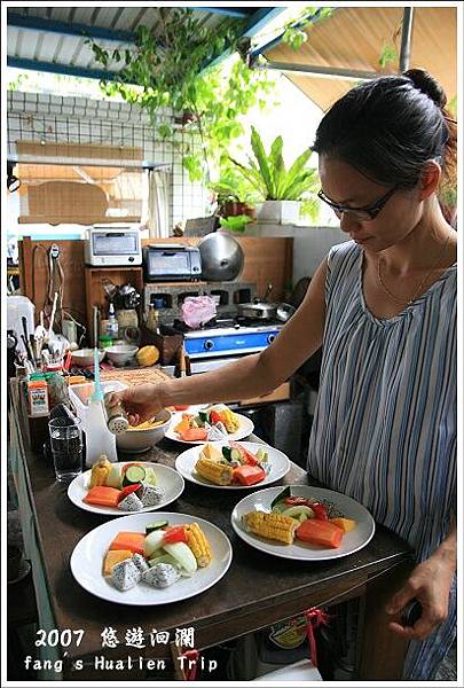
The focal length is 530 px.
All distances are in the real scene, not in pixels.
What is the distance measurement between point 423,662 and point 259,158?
2.98 m

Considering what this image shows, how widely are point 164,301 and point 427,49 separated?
2.18 metres

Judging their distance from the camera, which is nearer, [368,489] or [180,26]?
[368,489]

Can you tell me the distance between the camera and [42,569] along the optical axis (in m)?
0.92

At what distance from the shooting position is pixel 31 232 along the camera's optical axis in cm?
520

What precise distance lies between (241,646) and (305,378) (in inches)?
80.2

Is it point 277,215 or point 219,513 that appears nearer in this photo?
point 219,513

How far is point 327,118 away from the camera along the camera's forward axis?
0.96m

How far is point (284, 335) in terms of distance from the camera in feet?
4.26

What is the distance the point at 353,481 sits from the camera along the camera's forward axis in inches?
42.8

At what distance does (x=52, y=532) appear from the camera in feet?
3.15

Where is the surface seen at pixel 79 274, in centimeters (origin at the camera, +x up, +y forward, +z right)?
(38, 291, -83)

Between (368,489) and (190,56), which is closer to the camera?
(368,489)

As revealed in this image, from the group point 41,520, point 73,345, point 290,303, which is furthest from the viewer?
point 290,303

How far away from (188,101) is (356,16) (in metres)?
1.19

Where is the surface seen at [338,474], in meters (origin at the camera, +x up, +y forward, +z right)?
(-0.28, 1.13, 0.23)

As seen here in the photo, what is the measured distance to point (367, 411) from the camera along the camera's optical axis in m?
1.08

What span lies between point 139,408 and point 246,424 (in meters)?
0.31

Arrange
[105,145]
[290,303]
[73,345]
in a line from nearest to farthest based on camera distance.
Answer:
[73,345] → [290,303] → [105,145]

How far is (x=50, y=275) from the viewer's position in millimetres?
2850

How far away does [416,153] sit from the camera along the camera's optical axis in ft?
2.97

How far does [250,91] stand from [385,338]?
9.99 ft

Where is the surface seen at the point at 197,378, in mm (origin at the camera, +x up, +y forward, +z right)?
(-86, 1309, -84)
